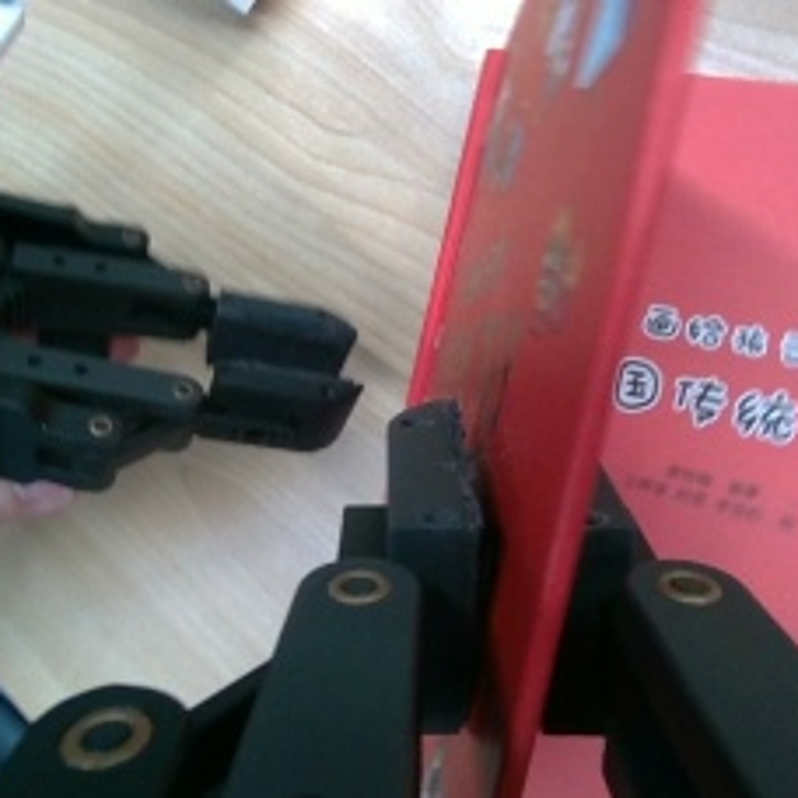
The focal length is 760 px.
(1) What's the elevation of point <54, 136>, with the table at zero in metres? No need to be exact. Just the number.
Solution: 0.00
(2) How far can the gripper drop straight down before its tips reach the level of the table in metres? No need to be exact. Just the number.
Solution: 0.12
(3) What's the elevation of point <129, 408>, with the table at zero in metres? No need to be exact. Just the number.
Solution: 0.08
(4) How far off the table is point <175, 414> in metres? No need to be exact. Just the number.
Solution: 0.07
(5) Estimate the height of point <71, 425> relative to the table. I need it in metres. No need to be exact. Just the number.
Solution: 0.09
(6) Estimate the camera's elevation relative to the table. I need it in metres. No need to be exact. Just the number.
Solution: 0.22
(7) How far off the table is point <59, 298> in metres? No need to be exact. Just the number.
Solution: 0.07
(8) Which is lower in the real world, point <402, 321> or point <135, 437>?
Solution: point <402, 321>
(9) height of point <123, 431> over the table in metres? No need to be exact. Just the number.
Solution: 0.08
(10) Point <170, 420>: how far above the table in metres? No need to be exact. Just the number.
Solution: 0.07
